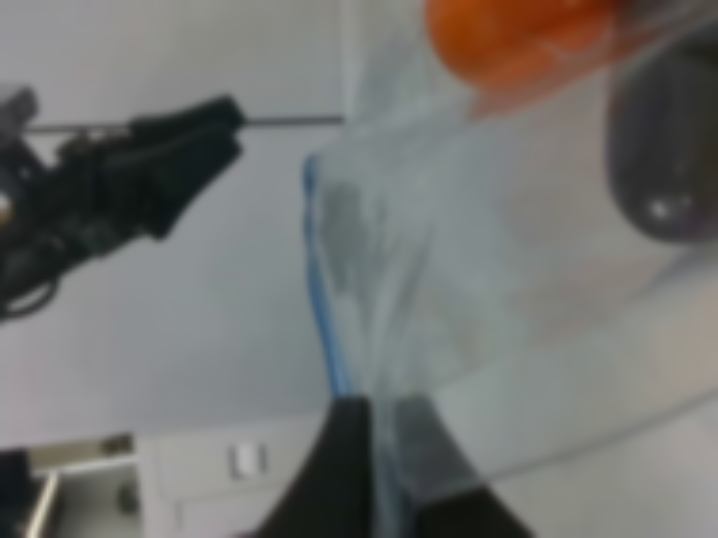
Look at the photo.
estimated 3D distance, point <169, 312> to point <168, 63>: 269 mm
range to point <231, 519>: 1580 mm
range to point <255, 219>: 732 mm
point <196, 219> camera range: 722 mm
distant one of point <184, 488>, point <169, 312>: point <184, 488>
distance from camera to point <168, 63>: 652 mm
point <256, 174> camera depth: 712 mm
